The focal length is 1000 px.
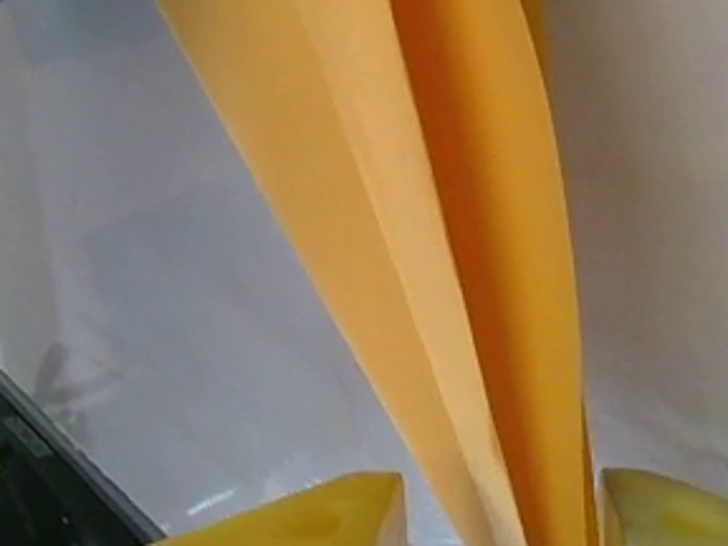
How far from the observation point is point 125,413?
0.978 feet

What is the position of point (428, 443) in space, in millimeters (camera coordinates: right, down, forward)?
(8, 19, 116)

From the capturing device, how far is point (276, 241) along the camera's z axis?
168 mm

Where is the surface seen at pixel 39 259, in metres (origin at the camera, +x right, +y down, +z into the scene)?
(-0.096, -0.005, 0.311)

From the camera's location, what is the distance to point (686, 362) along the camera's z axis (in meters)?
0.099

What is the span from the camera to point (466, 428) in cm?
9.6

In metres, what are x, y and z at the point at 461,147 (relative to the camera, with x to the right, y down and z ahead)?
(0.009, -0.012, 0.092)

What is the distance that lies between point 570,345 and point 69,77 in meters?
0.167

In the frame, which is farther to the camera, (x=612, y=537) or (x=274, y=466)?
(x=274, y=466)

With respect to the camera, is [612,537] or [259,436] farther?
[259,436]

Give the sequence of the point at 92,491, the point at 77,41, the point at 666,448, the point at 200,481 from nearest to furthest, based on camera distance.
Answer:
the point at 666,448
the point at 77,41
the point at 200,481
the point at 92,491

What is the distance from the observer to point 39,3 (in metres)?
0.222

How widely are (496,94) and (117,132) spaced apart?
139mm

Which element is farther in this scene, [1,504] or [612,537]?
[1,504]

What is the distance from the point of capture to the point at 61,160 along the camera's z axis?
0.252 m

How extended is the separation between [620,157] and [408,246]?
23mm

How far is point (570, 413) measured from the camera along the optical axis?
8.9 cm

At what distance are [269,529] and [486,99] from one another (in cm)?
4.1

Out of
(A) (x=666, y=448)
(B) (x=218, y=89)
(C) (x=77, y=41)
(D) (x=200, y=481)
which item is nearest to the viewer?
(A) (x=666, y=448)

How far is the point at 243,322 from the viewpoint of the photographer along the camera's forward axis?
0.639ft

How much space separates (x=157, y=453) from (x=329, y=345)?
13.2cm

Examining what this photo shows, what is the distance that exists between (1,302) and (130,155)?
0.643 feet

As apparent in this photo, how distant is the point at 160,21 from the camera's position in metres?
0.172
